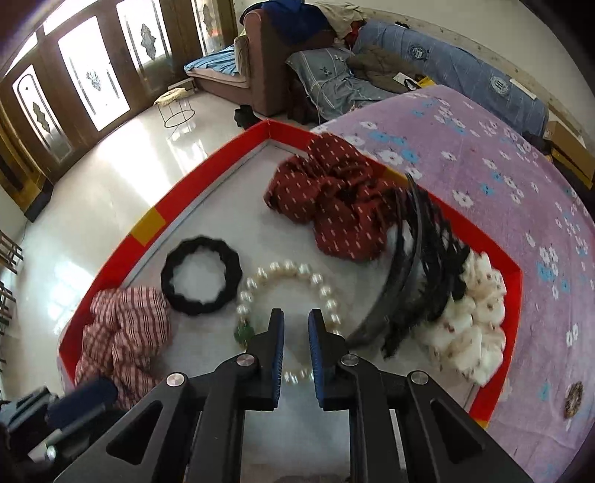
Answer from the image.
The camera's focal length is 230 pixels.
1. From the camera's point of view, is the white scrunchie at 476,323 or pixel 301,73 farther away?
pixel 301,73
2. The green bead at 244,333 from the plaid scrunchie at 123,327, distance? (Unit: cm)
7.1 cm
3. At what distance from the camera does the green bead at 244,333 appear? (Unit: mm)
117 mm
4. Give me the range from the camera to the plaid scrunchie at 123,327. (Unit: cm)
9.7 cm
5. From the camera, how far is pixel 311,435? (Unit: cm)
10.0 cm
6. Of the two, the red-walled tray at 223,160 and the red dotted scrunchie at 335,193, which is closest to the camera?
the red dotted scrunchie
